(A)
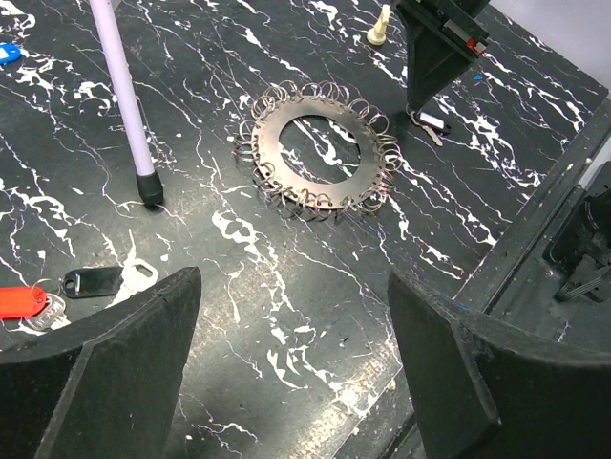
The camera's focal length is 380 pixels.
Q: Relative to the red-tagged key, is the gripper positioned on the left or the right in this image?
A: Right.
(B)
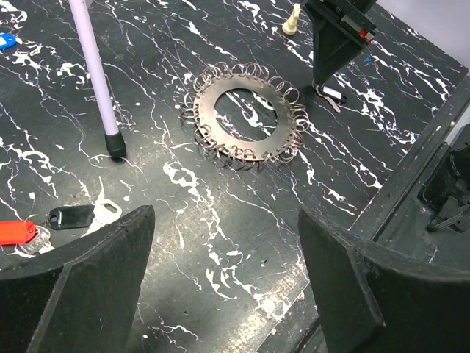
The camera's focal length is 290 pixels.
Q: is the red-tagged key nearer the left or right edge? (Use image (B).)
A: Left.
